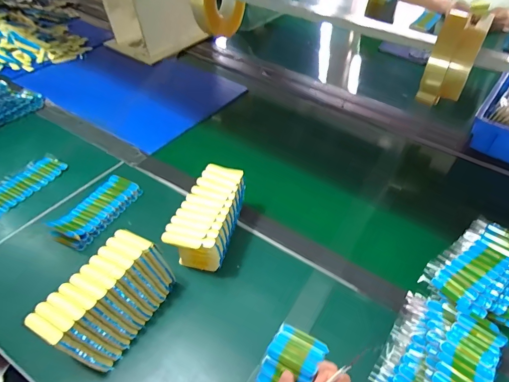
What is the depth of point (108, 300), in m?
0.431
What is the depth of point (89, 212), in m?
0.602
